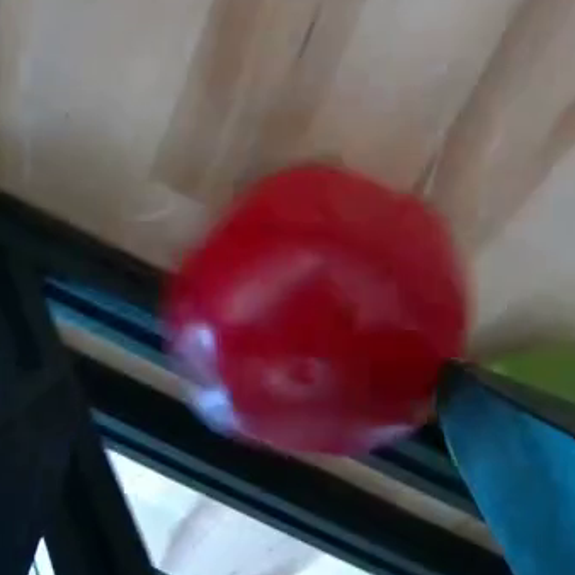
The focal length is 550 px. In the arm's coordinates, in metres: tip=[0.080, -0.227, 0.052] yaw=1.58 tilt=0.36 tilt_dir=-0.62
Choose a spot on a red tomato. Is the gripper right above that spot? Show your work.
Red tomato: pixel (317, 308)
Where the gripper would land: (269, 346)
Error right in the image ≈ 0.009 m
Error up in the image ≈ 0.008 m
Image right, in the arm's axes = (cos(yaw), sin(yaw)) = (cos(1.58), sin(1.58)) = (-0.009, 1.000)
Image up, in the arm's axes = (-sin(yaw), cos(yaw)) = (-1.000, -0.009)
Move = error right × image right + error up × image up = 0.009 × (-0.009, 1.000) + 0.008 × (-1.000, -0.009) = (-0.008, 0.009) m
Goal = tip + move = (0.080, -0.227) + (-0.008, 0.009) = (0.072, -0.218) m
Distance to move = √((-0.008)² + 0.009²) = 0.012 m
Lined up (within 0.02 m)? 0.012 < 0.02, so yes
